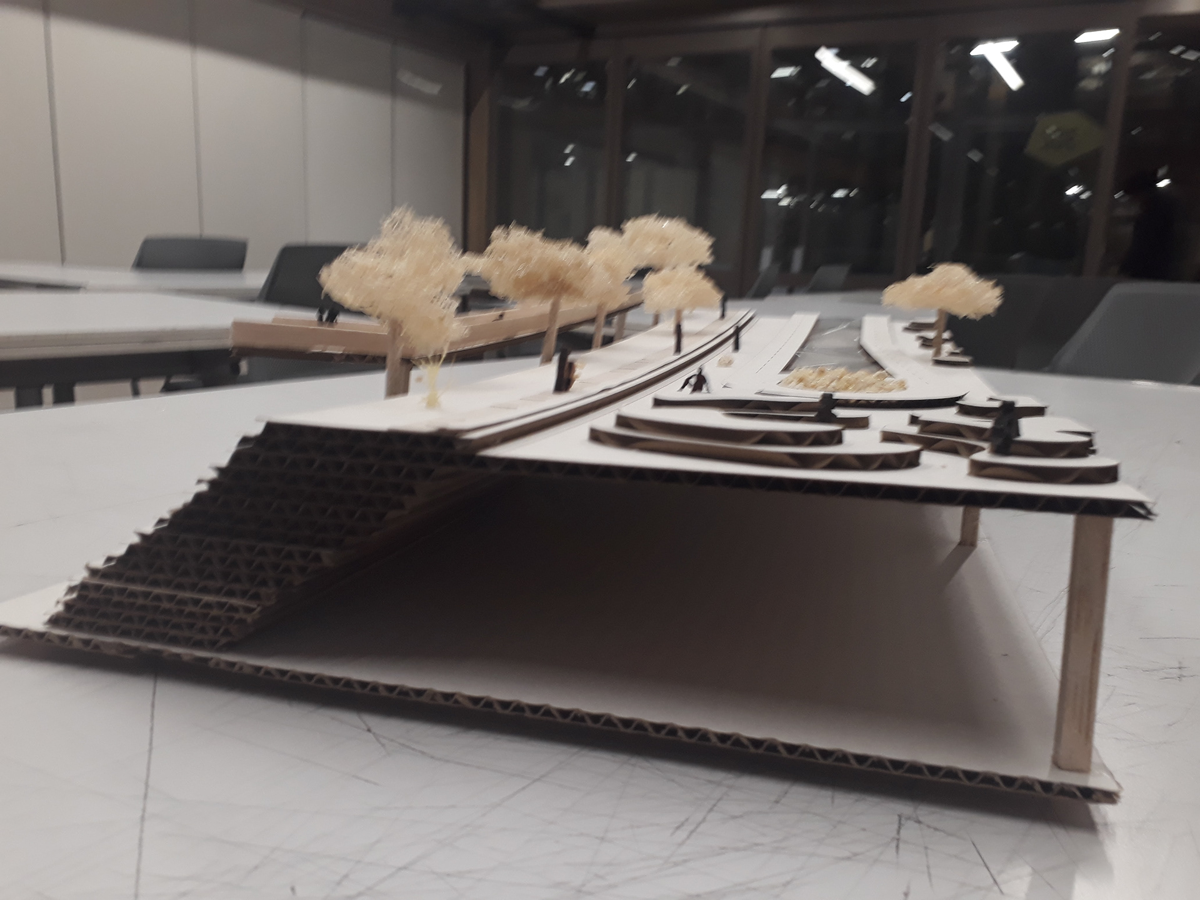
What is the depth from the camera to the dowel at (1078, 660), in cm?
18.8
